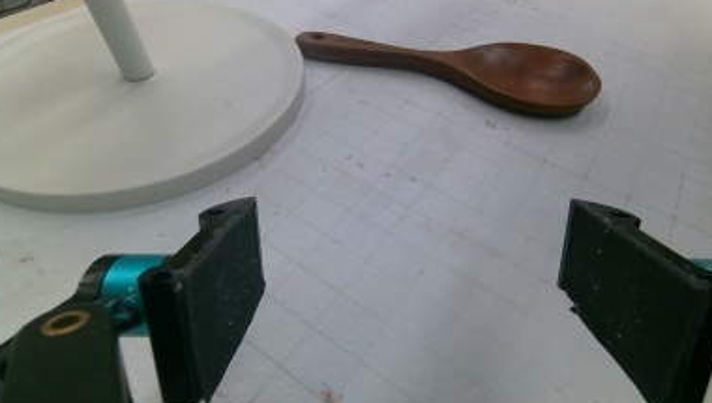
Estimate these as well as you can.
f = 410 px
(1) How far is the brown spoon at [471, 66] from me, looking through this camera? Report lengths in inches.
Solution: Relative to the camera, the brown spoon at [471, 66] sits at a depth of 10.8 in.
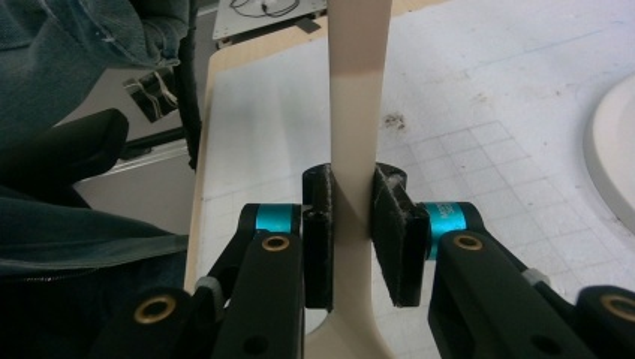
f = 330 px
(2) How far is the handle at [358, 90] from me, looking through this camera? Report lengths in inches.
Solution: Relative to the camera, the handle at [358, 90] sits at a depth of 3.0 in.
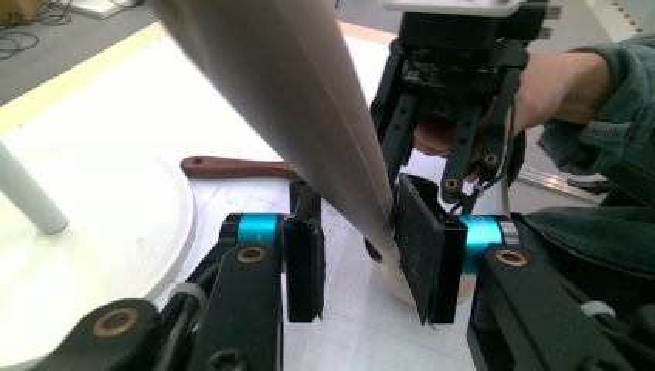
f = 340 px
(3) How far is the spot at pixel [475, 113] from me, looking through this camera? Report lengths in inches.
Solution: Relative to the camera, the spot at pixel [475, 113] sits at a depth of 6.9 in.
